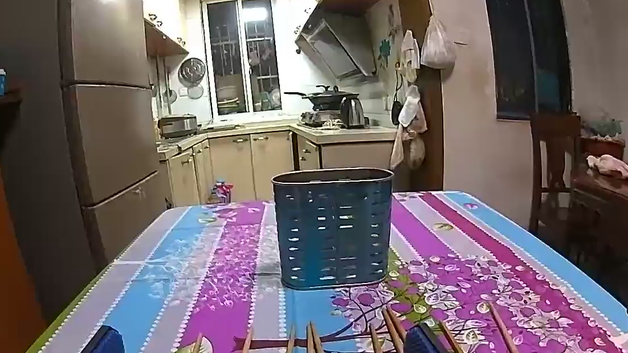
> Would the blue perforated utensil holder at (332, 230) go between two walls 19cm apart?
yes
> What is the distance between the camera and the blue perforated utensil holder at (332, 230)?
The camera is 42.1cm from the blue perforated utensil holder at (332, 230).
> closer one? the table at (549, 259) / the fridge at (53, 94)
The closer one is the table.
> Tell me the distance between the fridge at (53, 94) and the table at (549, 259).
I get 118.4cm.
